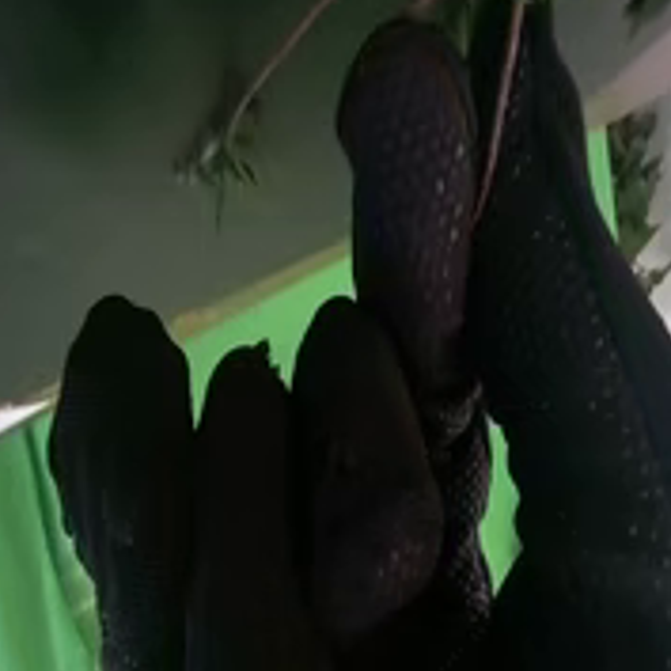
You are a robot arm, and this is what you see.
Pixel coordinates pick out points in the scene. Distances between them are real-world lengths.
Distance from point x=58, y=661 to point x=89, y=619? 106 mm
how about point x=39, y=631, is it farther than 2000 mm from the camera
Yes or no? no
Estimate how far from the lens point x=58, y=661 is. 1178 mm
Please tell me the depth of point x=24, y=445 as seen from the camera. 1180 mm
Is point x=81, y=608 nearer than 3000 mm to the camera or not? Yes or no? yes
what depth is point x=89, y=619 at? 1195 mm
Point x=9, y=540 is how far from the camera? 1160 mm
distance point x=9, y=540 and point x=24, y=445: 155 mm
